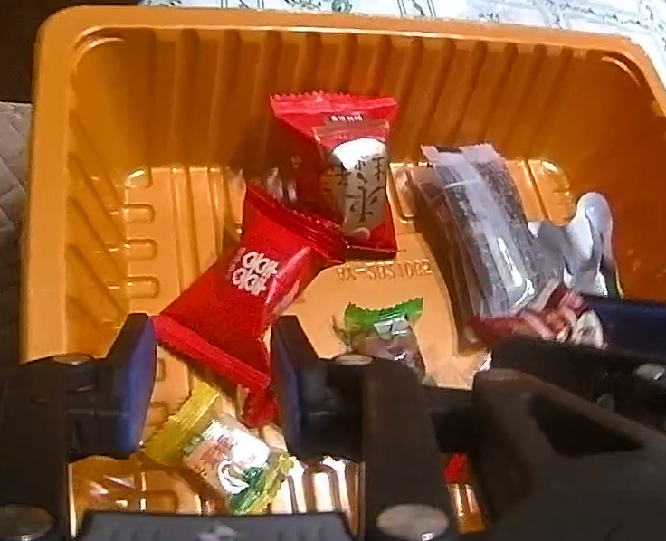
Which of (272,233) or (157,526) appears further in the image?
(272,233)

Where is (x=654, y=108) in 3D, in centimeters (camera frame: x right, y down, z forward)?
(15.1, -6.8, 28.0)

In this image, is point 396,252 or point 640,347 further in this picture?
point 396,252

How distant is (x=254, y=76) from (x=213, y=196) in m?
0.05

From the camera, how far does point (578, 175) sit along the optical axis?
321 millimetres

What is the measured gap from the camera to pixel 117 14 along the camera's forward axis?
0.713 ft

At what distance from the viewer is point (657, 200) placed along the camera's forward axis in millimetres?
281

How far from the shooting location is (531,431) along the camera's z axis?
0.279 ft

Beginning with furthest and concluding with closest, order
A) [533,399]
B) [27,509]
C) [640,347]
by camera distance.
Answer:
[640,347] → [533,399] → [27,509]

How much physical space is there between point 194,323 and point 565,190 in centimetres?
19.7

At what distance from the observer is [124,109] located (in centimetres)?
23.9

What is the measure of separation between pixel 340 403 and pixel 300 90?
177 millimetres

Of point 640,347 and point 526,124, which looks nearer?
point 640,347

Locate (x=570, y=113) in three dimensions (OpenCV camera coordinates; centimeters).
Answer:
(11.7, -7.1, 30.7)

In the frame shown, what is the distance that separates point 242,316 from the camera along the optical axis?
0.23 m

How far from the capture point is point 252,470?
0.709 ft

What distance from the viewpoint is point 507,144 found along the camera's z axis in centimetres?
31.3

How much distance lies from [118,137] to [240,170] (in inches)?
2.17

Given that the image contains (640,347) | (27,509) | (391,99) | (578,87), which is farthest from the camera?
(578,87)

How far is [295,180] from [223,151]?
0.03 m

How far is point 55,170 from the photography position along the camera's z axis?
186 mm

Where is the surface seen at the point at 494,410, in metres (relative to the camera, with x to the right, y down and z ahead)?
(0.023, 0.020, 0.091)
